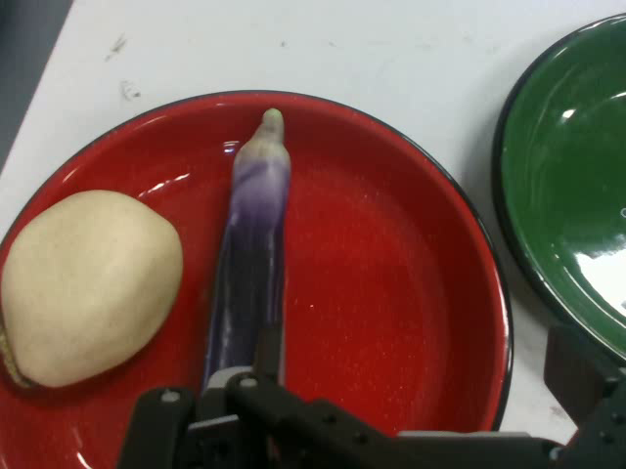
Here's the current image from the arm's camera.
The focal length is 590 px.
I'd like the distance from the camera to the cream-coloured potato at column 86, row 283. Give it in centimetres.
24.6 cm
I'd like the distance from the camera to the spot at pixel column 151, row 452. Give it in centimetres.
10.2 cm
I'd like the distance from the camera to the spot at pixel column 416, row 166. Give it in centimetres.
29.7 cm
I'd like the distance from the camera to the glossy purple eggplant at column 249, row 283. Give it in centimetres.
27.6 cm
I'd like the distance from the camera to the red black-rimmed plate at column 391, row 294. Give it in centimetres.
30.3 cm
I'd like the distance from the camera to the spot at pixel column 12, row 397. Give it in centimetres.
27.1 cm
